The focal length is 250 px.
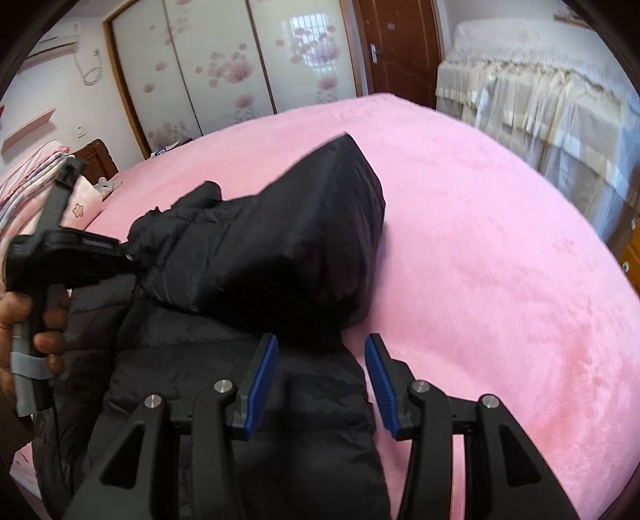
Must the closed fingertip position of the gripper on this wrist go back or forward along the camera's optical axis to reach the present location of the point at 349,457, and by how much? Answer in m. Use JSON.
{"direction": "back", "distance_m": 0.021}

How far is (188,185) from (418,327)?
0.646 metres

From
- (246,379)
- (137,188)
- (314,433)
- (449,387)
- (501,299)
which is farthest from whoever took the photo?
(137,188)

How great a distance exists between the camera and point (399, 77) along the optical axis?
73.90 inches

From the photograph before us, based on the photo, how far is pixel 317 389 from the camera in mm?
139

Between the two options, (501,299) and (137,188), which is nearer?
(501,299)

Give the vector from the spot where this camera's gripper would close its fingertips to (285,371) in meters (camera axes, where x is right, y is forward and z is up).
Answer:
(-0.024, 0.021, -0.026)

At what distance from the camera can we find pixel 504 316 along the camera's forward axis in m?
0.172

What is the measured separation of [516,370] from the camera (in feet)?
0.464

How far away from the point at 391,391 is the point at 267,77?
2.188 meters

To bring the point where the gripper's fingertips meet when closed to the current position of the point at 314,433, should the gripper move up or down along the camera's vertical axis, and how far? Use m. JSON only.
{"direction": "down", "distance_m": 0.054}

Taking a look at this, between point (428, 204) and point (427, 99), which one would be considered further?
point (427, 99)

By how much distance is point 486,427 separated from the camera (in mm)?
51

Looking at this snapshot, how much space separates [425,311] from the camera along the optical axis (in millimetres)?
197

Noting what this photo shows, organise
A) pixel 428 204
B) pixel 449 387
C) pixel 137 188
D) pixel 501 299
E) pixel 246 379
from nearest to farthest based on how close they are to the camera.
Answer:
pixel 246 379 → pixel 449 387 → pixel 501 299 → pixel 428 204 → pixel 137 188

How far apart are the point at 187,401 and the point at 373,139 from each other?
595 millimetres

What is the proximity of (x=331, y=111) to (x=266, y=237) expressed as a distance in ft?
3.388

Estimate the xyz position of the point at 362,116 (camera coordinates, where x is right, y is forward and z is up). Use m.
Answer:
(0.145, 0.728, 0.561)

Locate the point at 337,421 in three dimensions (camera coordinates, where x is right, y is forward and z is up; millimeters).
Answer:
(10, 124, -85)

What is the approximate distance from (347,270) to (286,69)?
2091mm

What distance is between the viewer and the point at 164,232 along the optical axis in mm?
241

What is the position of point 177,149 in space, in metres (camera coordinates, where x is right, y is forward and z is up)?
(-0.909, 1.206, 0.797)

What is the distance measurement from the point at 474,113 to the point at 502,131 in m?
0.235

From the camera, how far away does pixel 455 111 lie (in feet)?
3.736

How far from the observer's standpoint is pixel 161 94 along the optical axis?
139.0 centimetres

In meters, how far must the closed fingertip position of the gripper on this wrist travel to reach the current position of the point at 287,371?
0.040
